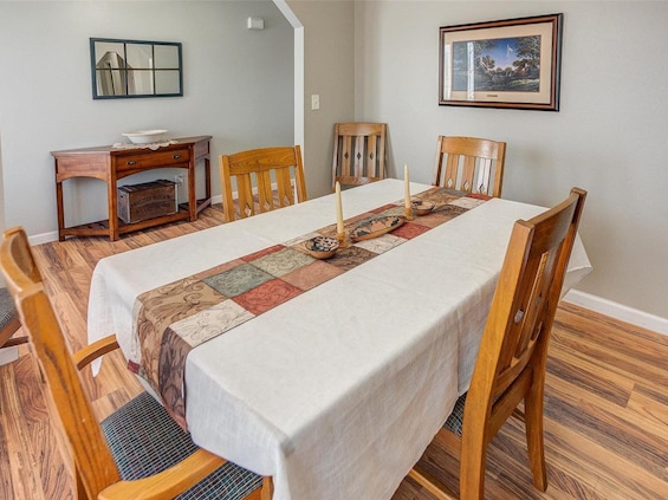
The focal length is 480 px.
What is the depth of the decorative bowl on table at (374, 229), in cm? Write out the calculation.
Edge pixels: (349, 234), (405, 220)
Real size ≈ 21.4 cm
Apparent size = √((405 - 349)² + (234 - 220)²) = 58 px
Distance from the camera = focal length × real size / apparent size = 480 × 21.4 / 58 = 177.1 cm
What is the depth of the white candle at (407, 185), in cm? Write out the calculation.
Edge pixels: (407, 164), (408, 211)
Real size ≈ 19.0 cm
Apparent size = √((408 - 407)² + (211 - 164)²) = 47 px
Distance from the camera = focal length × real size / apparent size = 480 × 19.0 / 47 = 194.0 cm
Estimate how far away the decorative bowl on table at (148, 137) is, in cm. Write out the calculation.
Edge pixels: (122, 135), (168, 132)
Real size ≈ 39.3 cm
Apparent size = √((168 - 122)² + (135 - 132)²) = 46 px
Distance from the camera = focal length × real size / apparent size = 480 × 39.3 / 46 = 410.1 cm
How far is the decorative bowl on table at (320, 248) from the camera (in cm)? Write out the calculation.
Edge pixels: (304, 245), (339, 245)
Real size ≈ 11.5 cm
Apparent size = 339 - 304 = 35 px
Distance from the camera = focal length × real size / apparent size = 480 × 11.5 / 35 = 157.7 cm
